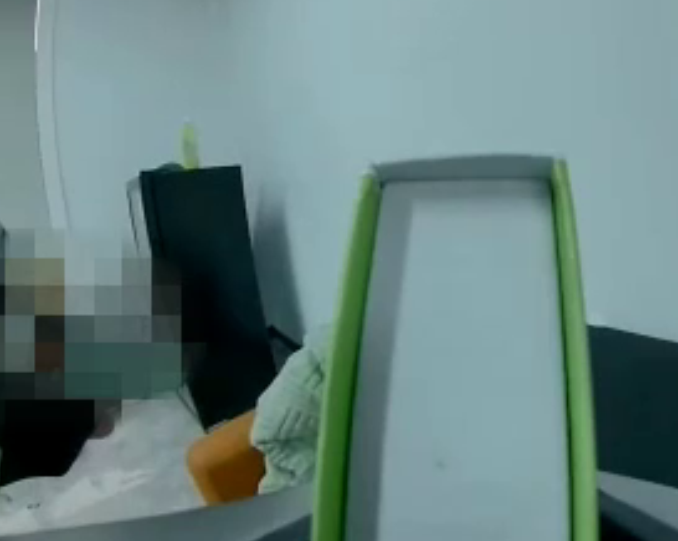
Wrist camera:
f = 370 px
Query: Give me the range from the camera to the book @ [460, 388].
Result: 7.1 centimetres
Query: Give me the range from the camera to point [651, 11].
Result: 37.5 centimetres
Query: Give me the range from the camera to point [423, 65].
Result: 84.7 centimetres
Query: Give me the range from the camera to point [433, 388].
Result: 7.3 centimetres
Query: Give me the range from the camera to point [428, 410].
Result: 7.2 centimetres
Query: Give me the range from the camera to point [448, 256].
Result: 8.3 centimetres
